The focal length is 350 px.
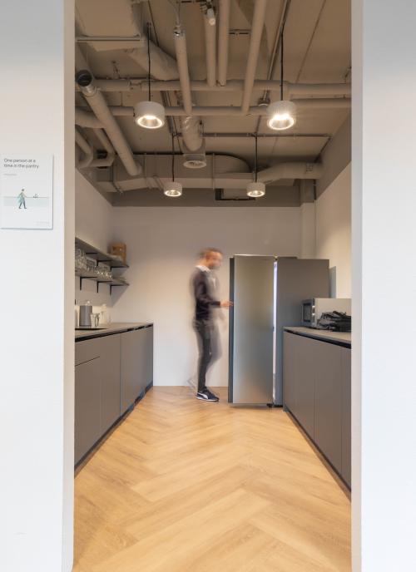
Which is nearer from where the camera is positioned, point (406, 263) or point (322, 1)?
point (406, 263)

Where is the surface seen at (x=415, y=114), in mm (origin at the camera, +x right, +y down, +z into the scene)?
(753, -623, 1287)

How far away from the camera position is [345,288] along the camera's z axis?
11.8 ft

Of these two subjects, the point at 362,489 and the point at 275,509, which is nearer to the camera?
the point at 362,489

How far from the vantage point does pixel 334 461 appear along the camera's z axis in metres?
2.07

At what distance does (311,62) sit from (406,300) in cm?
253

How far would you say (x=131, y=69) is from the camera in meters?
2.97

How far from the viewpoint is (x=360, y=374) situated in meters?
1.28

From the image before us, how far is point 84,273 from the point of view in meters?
3.60

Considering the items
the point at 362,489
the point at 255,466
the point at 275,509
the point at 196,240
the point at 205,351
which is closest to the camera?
the point at 362,489

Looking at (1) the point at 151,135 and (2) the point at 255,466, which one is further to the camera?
(1) the point at 151,135

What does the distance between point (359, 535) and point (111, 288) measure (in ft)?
13.9

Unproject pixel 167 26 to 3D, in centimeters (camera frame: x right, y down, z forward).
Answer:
(-29, -185, 252)

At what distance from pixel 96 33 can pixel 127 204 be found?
2.86m

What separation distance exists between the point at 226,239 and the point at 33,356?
393cm

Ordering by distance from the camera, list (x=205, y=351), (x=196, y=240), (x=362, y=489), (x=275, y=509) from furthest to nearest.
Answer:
(x=196, y=240)
(x=205, y=351)
(x=275, y=509)
(x=362, y=489)

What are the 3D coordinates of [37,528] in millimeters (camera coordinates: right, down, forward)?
(-615, 876, 1281)

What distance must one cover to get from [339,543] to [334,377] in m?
0.83

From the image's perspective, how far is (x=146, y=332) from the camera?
14.4 ft

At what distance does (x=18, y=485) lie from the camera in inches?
50.8

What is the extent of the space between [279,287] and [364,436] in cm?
265

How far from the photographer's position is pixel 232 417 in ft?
11.1

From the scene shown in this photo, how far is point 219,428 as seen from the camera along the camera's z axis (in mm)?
3051
